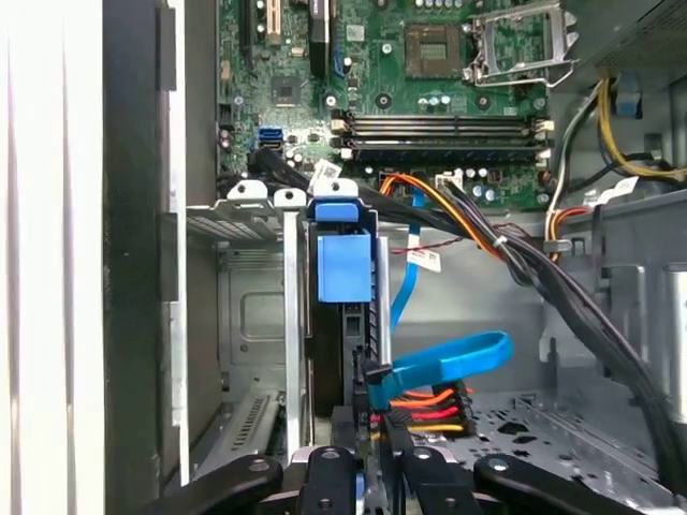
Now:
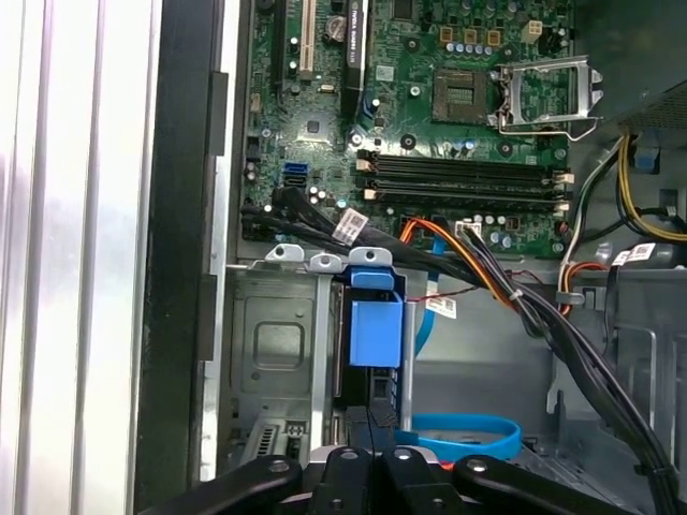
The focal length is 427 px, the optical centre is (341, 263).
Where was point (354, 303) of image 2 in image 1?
[320, 237]
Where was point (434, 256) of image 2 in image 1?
[413, 208]
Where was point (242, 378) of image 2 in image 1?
[231, 351]
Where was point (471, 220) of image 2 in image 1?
[451, 173]
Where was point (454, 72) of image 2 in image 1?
[426, 27]
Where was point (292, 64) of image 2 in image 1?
[260, 28]
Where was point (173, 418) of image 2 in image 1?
[139, 360]
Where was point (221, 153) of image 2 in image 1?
[173, 88]
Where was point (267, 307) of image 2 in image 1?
[252, 278]
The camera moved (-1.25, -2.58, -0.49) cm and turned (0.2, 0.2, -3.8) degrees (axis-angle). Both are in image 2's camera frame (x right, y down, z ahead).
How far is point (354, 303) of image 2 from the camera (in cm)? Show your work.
In image 1: (320, 237)
Lens distortion: small
With the camera's turn undone = (320, 237) rotated by (-0.2, -0.2, 3.8) degrees = (320, 237)
Shift in y = 237 - 303 = -66 px
Pixels from centre = 237 - 263 = -26 px
Depth = (focal length * move down - pixels from centre * move ahead) / shift = (427 * (-2.58) - (-26) * (-0.49)) / (-66) = (-1101.66 - 12.74) / (-66) = -1114.4 / (-66) = 16.9 cm
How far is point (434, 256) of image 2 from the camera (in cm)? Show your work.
In image 1: (413, 208)
Lens distortion: small
With the camera's turn undone = (413, 208) rotated by (-0.2, -0.2, 3.8) degrees = (415, 214)
Shift in y = 214 - 256 = -42 px
Pixels from centre = 214 - 263 = -49 px
Depth = (focal length * move down - pixels from centre * move ahead) / shift = (427 * (-2.58) - (-49) * (-0.49)) / (-42) = (-1101.66 - 24.01) / (-42) = -1125.67 / (-42) = 26.8 cm
